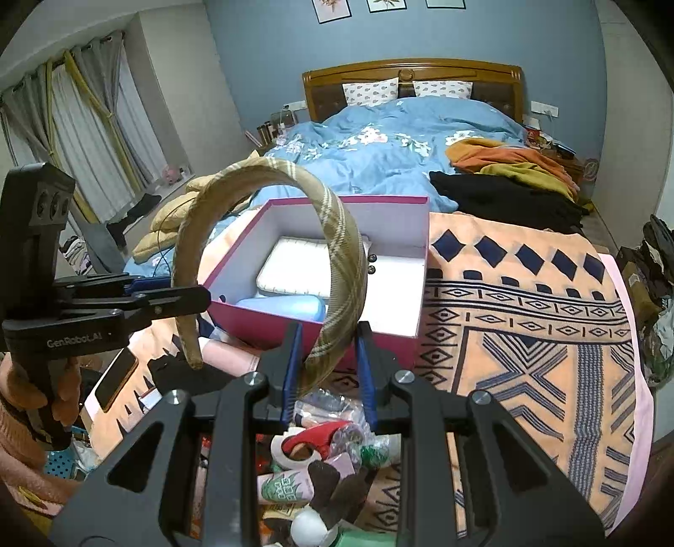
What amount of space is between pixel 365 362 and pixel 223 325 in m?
0.329

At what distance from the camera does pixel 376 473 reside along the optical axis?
21.1cm

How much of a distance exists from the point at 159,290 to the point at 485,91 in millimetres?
2063

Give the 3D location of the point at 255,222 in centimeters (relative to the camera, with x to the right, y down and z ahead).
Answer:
(-12.6, -7.3, 44.1)

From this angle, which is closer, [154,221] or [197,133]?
[154,221]

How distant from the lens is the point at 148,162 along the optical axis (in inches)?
78.83

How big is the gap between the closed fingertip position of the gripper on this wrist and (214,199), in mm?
114

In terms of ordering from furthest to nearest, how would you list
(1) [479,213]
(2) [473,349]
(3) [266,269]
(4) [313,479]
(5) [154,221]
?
1. (5) [154,221]
2. (1) [479,213]
3. (3) [266,269]
4. (2) [473,349]
5. (4) [313,479]

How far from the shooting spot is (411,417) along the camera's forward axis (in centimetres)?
6.1

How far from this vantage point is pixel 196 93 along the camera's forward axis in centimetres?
189.4

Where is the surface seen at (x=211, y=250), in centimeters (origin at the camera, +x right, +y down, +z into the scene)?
(-28.3, -3.2, 59.5)

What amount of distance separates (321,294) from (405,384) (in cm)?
32.3

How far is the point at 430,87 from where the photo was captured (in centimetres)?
137.1

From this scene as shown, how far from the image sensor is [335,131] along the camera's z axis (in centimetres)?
155.3

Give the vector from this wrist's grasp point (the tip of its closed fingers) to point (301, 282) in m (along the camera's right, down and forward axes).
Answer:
(-0.042, -0.006, 0.290)

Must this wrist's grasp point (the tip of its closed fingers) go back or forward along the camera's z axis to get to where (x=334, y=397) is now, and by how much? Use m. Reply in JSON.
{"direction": "forward", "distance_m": 0.162}

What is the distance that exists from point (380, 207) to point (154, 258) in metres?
0.912

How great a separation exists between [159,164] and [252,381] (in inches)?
112.60

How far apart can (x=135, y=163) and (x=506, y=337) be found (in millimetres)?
2835

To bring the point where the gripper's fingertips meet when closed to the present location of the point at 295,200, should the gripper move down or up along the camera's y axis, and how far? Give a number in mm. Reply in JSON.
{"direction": "up", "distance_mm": 151}

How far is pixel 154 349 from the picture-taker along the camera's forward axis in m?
0.404

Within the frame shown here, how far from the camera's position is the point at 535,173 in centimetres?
61.2

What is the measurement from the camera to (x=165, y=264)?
0.842m

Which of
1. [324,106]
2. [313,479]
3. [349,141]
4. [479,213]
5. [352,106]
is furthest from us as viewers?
[324,106]

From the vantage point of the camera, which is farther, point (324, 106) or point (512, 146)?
point (324, 106)

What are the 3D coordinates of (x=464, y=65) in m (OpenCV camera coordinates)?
(0.981, -1.414, 1.245)

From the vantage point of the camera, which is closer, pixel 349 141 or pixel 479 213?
pixel 479 213
